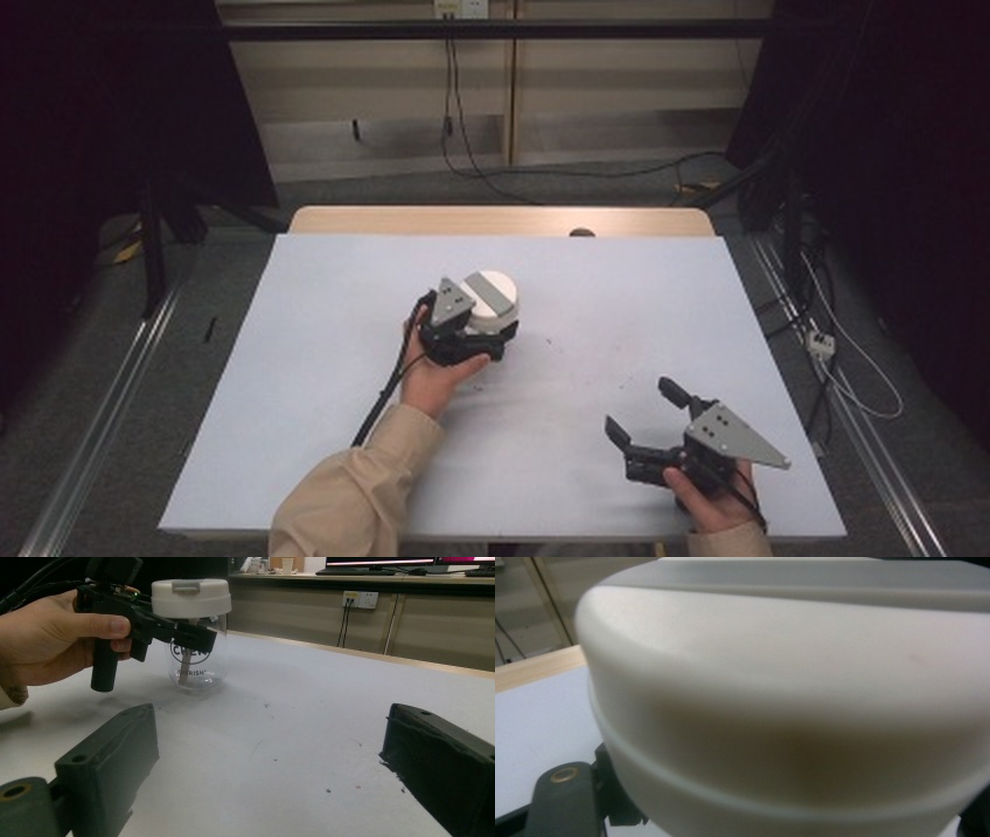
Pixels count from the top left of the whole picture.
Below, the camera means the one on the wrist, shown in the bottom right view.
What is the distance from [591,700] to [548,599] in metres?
1.23

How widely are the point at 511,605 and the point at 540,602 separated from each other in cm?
9.9

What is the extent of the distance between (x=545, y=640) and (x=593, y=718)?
4.180 feet

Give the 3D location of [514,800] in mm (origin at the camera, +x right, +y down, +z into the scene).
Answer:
(-125, 57, 138)

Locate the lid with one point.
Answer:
[787,702]

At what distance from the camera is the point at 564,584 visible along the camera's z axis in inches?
43.71

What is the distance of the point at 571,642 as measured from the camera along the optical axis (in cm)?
123.4

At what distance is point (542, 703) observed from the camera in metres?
0.20

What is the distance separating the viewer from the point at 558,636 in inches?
46.72

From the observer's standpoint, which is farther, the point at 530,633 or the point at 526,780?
the point at 530,633

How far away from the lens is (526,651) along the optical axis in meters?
1.11

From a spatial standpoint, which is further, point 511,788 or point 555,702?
point 555,702

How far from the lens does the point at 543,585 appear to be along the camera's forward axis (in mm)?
1064

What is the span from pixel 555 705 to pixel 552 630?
1238 mm

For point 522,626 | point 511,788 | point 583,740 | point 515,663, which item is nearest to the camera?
point 511,788

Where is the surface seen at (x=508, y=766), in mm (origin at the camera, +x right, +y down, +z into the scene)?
(-146, 44, 157)

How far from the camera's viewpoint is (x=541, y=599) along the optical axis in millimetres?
1078

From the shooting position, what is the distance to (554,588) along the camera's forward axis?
109.1cm
